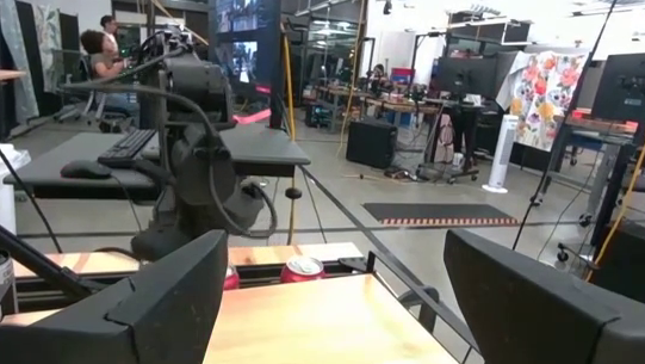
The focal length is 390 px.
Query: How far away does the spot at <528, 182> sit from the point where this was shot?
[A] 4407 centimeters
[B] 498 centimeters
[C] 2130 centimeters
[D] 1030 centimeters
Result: B
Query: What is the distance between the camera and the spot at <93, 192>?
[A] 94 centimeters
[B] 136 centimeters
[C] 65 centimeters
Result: A
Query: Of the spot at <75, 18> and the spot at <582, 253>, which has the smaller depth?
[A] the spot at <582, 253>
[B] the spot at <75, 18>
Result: A
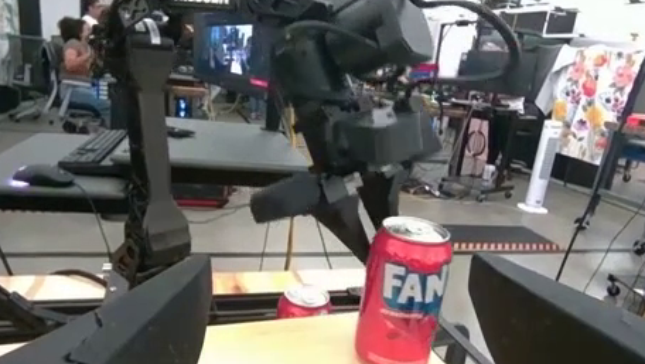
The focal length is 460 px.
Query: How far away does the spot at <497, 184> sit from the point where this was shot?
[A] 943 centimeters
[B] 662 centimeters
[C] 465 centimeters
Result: C
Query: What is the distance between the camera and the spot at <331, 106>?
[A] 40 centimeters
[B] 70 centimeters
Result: A
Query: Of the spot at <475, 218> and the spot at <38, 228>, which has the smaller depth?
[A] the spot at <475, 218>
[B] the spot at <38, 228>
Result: B
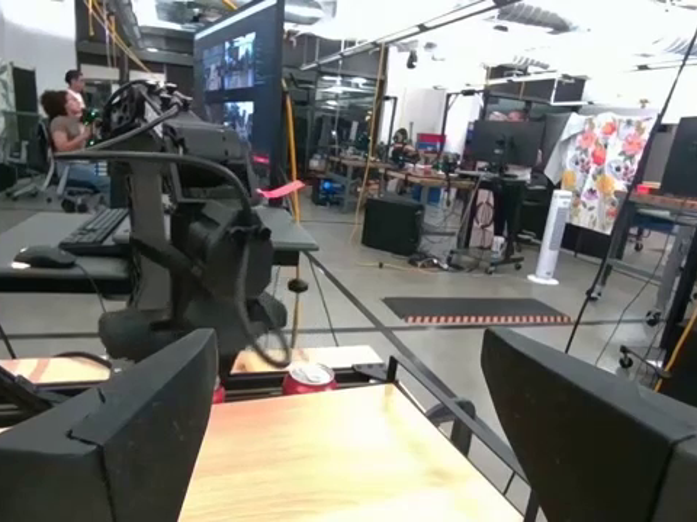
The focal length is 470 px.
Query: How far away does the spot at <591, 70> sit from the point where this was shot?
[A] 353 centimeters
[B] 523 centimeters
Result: B
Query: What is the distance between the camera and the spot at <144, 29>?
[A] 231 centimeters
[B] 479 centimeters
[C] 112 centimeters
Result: B
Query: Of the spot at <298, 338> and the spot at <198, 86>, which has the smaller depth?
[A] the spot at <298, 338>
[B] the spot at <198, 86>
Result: B
